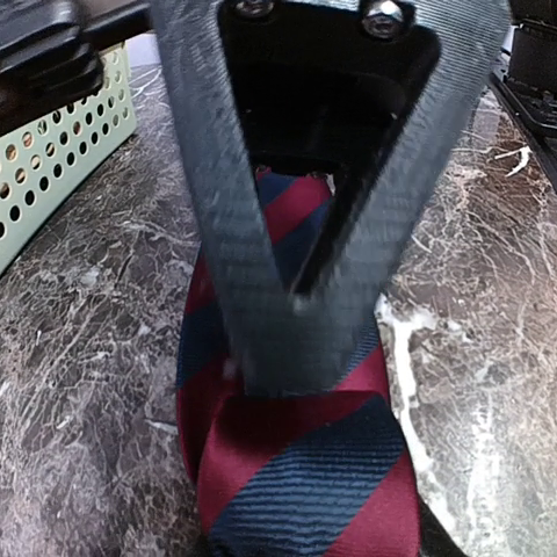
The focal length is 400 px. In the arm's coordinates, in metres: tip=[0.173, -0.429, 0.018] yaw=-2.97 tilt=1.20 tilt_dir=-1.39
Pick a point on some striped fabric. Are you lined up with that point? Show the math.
Striped fabric: at (303, 475)
Where the gripper would land if it went straight down: (322, 491)
Gap right in the image ≈ -0.002 m
Gap up in the image ≈ -0.007 m (measured in the arm's xy plane; from this camera angle, the point appears above the landing spot)
Image right, in the arm's axes = (cos(yaw), sin(yaw)) = (cos(-2.97), sin(-2.97)) = (-0.985, -0.171)
Image up, in the arm's axes = (-sin(yaw), cos(yaw)) = (0.171, -0.985)
Move = gap right × image right + gap up × image up = -0.002 × (-0.985, -0.171) + (-0.007) × (0.171, -0.985) = (0.001, 0.007) m
Target = tip + move = (0.173, -0.429) + (0.001, 0.007) = (0.174, -0.422) m
Length of the move = √(0.001² + 0.007²) = 0.007 m
Lined up (within 0.02 m)? 0.007 < 0.02, so yes
